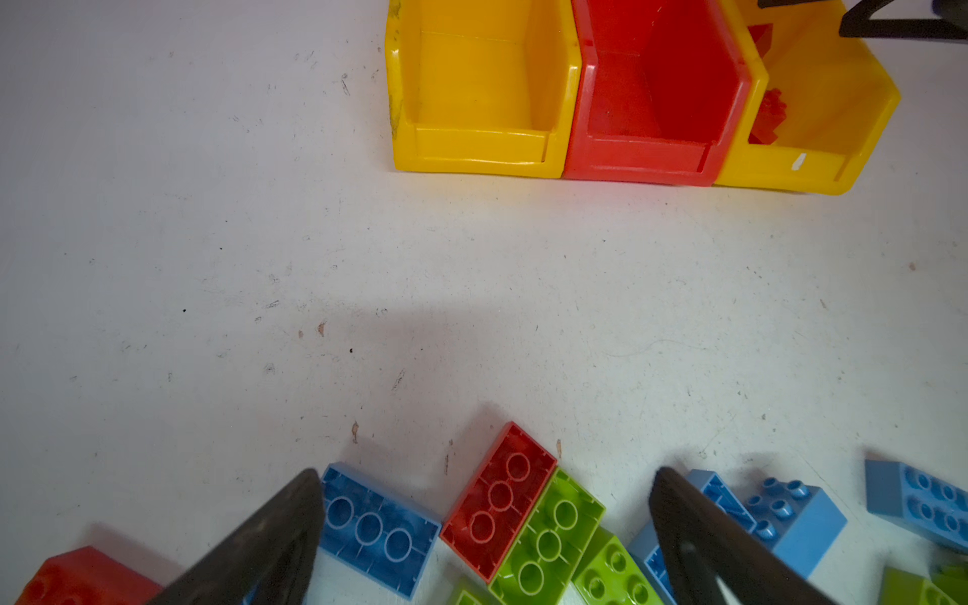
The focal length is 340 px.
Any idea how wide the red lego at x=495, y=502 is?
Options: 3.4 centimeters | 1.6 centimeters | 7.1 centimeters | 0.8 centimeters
3.4 centimeters
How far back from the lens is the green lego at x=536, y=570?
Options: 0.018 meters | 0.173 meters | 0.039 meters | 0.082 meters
0.173 meters
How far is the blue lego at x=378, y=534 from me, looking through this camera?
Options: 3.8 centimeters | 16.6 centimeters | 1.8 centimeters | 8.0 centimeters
16.6 centimeters
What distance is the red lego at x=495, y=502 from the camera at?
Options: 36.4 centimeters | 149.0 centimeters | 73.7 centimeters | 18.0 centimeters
18.0 centimeters
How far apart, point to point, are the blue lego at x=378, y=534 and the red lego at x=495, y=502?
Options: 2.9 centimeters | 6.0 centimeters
6.0 centimeters
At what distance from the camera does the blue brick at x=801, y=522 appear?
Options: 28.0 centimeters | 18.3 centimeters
18.3 centimeters
